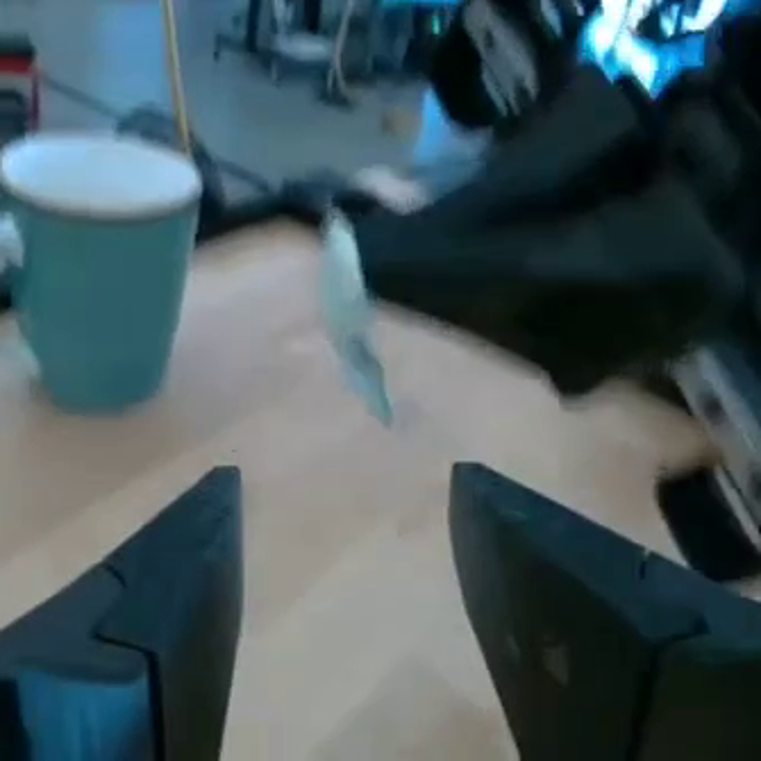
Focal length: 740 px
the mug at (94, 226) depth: 310 mm.
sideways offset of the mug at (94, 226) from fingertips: Left: 87 mm.
